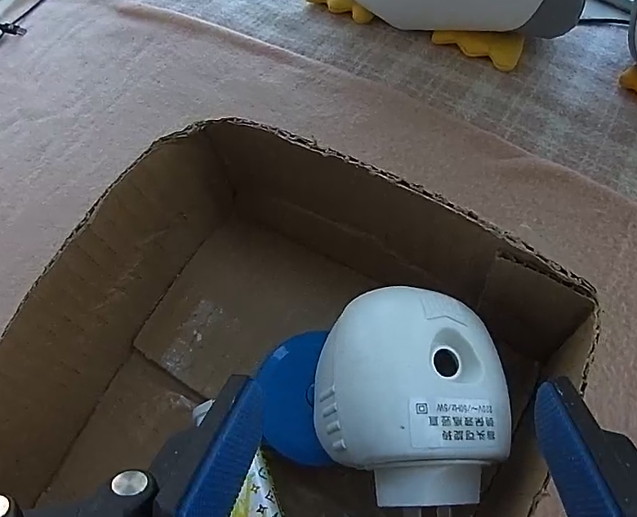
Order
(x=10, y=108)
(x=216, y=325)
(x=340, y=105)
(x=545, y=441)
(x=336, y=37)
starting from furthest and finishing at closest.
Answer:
1. (x=10, y=108)
2. (x=336, y=37)
3. (x=340, y=105)
4. (x=216, y=325)
5. (x=545, y=441)

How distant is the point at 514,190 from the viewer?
0.221 meters

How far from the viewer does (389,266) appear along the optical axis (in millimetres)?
194

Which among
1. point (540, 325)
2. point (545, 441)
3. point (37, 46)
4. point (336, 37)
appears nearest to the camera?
point (545, 441)

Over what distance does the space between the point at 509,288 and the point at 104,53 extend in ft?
1.055

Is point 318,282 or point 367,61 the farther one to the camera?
point 367,61

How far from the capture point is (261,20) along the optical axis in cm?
31.3

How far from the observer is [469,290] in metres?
0.172

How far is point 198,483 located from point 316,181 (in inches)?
4.85

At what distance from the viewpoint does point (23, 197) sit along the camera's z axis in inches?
10.58

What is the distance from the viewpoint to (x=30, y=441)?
17.2 centimetres

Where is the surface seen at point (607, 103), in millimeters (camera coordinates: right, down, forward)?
(162, -90, 243)

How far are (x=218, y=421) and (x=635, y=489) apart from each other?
0.256ft

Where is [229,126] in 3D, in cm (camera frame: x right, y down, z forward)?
(-3.4, -4.9, 18.2)

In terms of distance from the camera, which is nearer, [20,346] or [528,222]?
[20,346]

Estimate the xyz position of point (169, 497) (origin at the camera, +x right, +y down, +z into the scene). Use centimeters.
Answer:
(-2.6, 3.9, 7.4)

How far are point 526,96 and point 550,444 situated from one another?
0.216 meters

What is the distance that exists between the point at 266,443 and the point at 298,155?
0.105 m

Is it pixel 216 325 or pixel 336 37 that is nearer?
pixel 216 325

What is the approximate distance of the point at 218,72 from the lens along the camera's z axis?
29.0 cm

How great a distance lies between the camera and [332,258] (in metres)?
0.212

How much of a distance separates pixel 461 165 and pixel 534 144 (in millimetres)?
43

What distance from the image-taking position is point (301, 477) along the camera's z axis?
172mm
